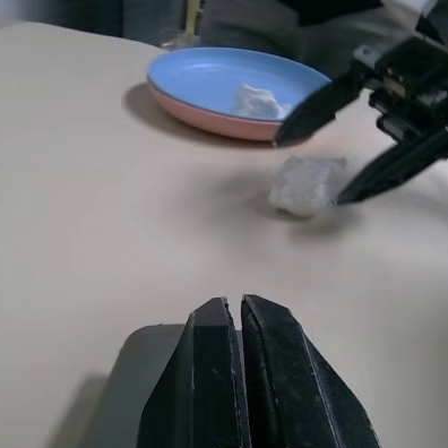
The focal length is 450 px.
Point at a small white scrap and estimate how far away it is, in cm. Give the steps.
Position in the image: (304, 186)
Opposite edges: (297, 215), (313, 158)
Size in the image = √((313 - 297)² + (215 - 158)²) = 59 px
True size ≈ 4.1 cm
Depth = focal length · true size / size in the image = 450 · 4.1 / 59 = 31.3 cm
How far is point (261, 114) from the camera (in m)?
0.414
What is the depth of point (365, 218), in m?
0.317
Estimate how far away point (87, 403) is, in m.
0.178
